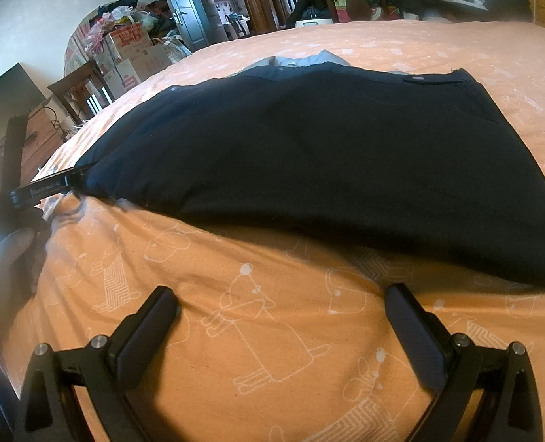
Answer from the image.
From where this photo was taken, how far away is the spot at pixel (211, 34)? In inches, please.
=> Looks like 84.4 in.
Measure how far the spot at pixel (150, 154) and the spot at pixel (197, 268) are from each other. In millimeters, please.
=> Somewhere around 118 mm.
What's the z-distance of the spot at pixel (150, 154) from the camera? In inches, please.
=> Approximately 7.1 in.
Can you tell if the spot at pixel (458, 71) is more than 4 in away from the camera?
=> Yes
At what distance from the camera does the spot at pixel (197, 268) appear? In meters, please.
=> Around 0.119 m.
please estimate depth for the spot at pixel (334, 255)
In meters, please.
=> It's roughly 0.111 m from the lens.
